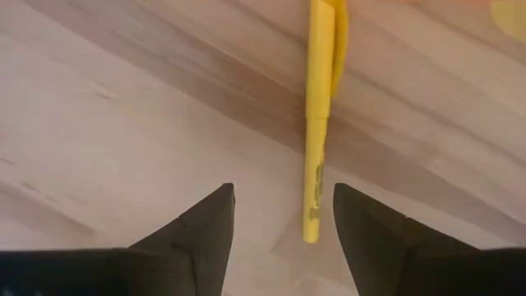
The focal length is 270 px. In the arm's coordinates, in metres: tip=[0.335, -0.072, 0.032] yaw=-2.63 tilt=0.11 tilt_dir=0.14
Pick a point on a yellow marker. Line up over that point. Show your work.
Yellow marker: at (316, 123)
Going straight down, the gripper lands at: (286, 158)
Gap right in the picture ≈ 0.015 m
Gap up in the picture ≈ 0.021 m
Picture right, in the arm's axes = (cos(yaw), sin(yaw)) = (cos(-2.63), sin(-2.63)) = (-0.872, -0.490)
Picture up, in the arm's axes = (-sin(yaw), cos(yaw)) = (0.490, -0.872)
Move = gap right · picture right + gap up · picture up = 0.015 · (-0.872, -0.490) + 0.021 · (0.490, -0.872) = (-0.003, -0.026) m
Goal = tip + move = (0.335, -0.072) + (-0.003, -0.026) = (0.332, -0.098) m
Length of the move = √((-0.003)² + (-0.026)²) = 0.026 m
Already lined up (within 0.02 m)? 0.026 ≥ 0.02, so no
